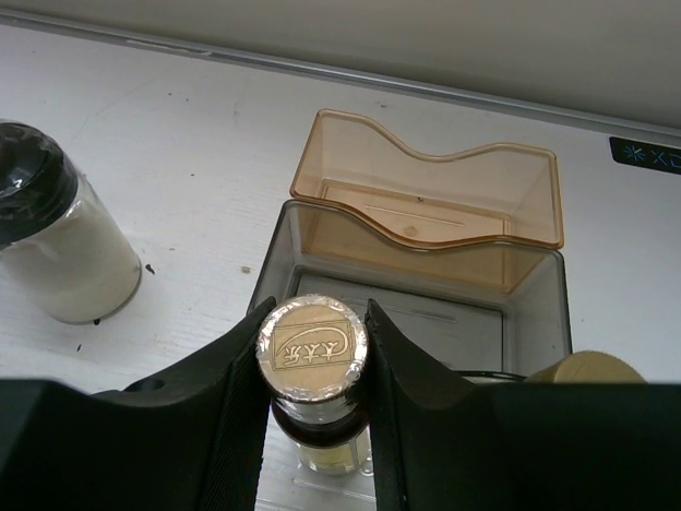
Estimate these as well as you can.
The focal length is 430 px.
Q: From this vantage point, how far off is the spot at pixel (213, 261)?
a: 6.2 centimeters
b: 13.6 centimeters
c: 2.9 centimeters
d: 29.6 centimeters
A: d
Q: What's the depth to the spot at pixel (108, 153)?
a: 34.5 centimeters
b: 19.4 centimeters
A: a
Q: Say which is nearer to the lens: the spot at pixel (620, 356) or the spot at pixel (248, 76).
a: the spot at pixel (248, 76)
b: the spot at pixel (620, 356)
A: b
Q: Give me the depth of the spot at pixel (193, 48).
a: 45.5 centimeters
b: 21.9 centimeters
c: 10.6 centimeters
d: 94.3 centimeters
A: a
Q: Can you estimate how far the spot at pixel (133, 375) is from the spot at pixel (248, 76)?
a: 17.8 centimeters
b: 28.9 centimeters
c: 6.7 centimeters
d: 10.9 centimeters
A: b
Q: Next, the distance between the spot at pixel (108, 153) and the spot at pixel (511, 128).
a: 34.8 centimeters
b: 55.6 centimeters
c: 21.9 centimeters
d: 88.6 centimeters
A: a
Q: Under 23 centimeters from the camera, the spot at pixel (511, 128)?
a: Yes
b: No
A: b
